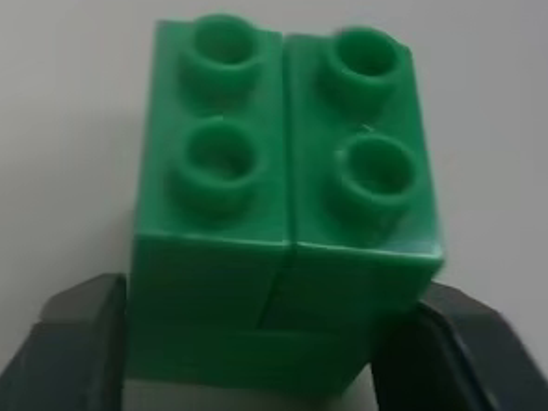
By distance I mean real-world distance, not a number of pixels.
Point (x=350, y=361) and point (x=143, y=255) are 3.2 centimeters apart.
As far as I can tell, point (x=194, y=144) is 8.1 centimeters from the camera.
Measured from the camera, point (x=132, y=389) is 9.5 centimeters away.
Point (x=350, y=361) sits 9.5 centimeters from the camera.
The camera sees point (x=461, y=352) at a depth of 7.8 centimeters.
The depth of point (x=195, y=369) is 9.7 centimeters.
